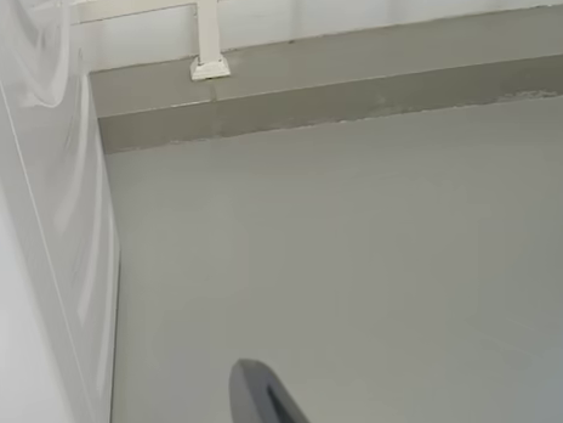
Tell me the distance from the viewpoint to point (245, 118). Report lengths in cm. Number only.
123.7
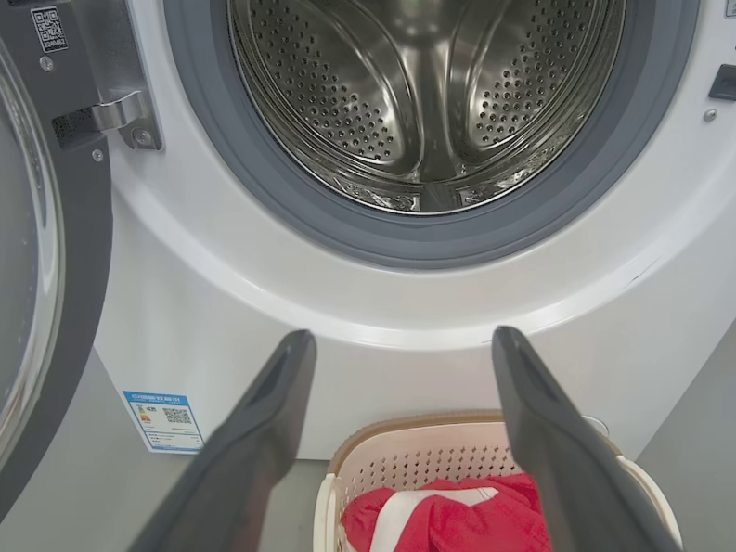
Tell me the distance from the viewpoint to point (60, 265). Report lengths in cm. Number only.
25.4
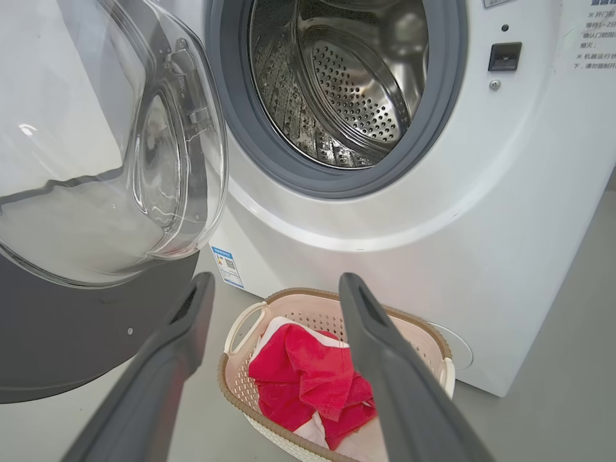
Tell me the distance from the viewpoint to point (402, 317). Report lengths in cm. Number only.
50.0
